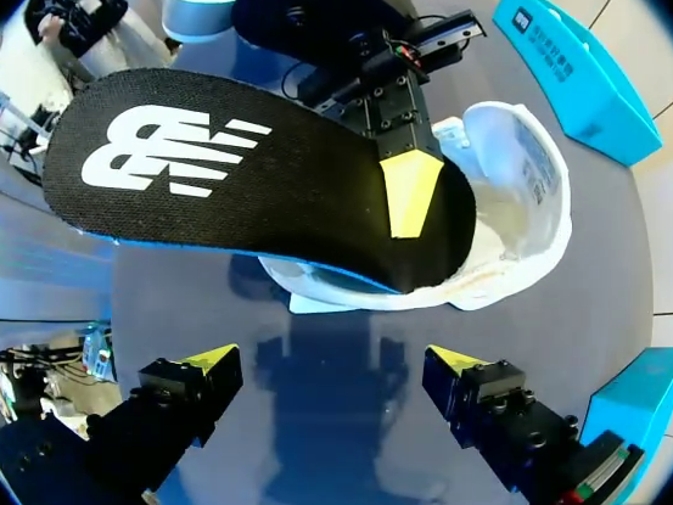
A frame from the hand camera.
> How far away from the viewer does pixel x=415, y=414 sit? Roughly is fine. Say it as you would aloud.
Twenty centimetres.
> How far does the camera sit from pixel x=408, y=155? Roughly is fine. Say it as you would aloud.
Ten centimetres.
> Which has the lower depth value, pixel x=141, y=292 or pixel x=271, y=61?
Pixel x=141, y=292.
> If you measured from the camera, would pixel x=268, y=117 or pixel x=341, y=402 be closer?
Pixel x=268, y=117.
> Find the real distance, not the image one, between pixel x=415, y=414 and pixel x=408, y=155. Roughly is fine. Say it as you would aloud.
Twenty-two centimetres.
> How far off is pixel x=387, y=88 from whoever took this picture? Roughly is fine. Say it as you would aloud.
Eleven centimetres.
